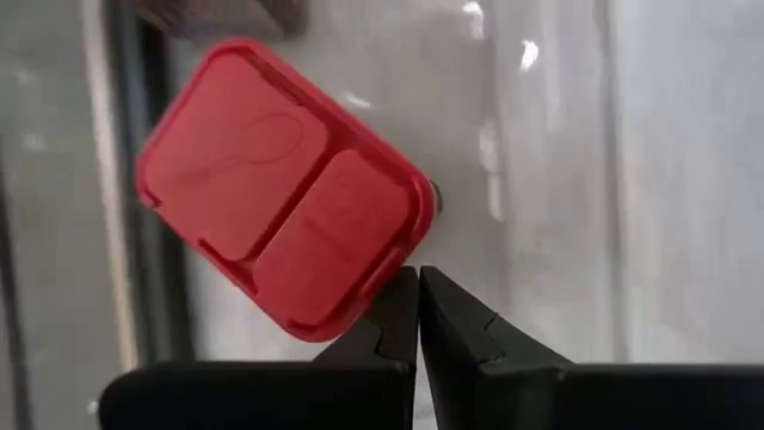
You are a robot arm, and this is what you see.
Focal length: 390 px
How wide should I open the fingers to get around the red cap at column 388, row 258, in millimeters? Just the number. 46
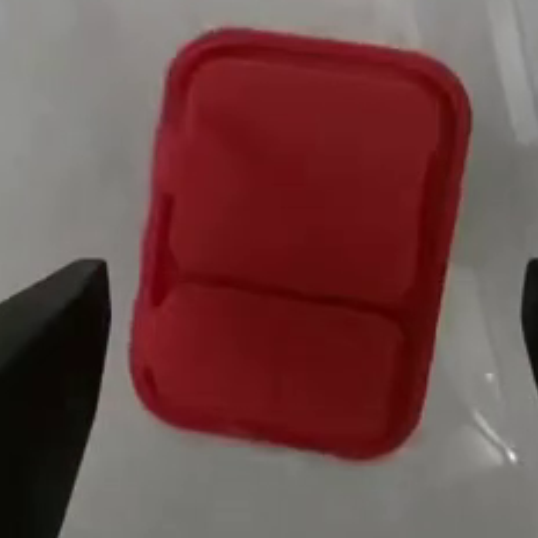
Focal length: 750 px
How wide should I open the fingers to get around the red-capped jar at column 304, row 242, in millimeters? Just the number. 46
